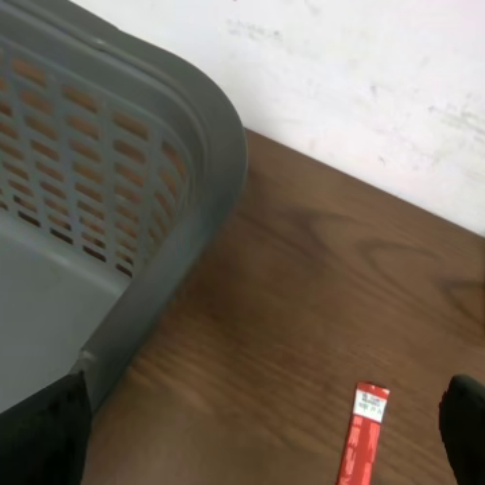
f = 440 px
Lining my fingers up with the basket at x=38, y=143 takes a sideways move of 16.9 cm left.
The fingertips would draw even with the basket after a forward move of 25.2 cm.
